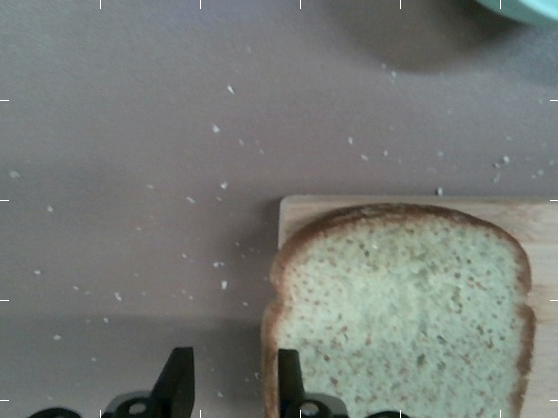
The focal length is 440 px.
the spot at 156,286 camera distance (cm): 19
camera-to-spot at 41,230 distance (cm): 19
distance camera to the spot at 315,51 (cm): 18
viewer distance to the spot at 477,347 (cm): 18
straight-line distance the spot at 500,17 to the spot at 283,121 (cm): 10
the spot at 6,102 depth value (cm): 17
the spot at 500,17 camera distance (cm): 18
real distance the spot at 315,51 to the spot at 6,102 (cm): 13
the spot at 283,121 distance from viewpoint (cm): 18
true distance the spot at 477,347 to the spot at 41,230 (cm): 19
